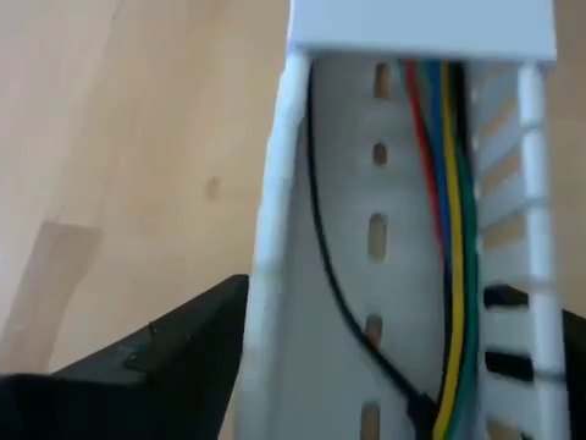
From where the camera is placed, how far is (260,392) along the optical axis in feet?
0.235

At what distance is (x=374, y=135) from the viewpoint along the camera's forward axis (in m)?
0.116

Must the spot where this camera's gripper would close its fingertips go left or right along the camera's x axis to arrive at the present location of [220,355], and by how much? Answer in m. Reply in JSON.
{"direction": "left", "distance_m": 0.035}

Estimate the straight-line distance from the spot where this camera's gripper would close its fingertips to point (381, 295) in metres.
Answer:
0.006

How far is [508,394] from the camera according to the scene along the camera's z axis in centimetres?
8.1

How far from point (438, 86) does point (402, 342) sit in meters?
0.073

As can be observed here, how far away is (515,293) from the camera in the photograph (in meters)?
0.083

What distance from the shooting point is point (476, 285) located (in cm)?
9.6

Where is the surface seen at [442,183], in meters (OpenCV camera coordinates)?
(0.042, -0.010, 0.107)

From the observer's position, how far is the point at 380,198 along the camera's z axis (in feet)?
0.372

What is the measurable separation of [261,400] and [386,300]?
50 mm

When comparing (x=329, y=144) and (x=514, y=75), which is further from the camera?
(x=329, y=144)

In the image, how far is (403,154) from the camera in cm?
11.5

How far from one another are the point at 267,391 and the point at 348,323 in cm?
4.0

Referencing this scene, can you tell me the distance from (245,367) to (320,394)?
41 millimetres

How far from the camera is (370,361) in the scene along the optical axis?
0.106m

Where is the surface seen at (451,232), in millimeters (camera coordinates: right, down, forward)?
(43, 3, 103)

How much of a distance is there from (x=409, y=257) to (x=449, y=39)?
5.7 centimetres

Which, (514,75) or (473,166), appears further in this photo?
(473,166)

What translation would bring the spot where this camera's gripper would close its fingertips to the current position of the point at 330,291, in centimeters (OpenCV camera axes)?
(-0.9, 0.0, 0.1)

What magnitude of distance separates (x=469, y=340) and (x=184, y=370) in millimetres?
68

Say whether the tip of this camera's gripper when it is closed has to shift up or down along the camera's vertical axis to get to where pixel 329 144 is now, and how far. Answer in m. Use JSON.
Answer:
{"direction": "up", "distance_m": 0.042}

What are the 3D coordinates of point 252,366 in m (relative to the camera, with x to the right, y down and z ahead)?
(-0.007, 0.026, 0.072)

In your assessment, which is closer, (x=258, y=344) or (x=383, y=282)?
(x=258, y=344)

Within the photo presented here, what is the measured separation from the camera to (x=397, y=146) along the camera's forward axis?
0.115 m
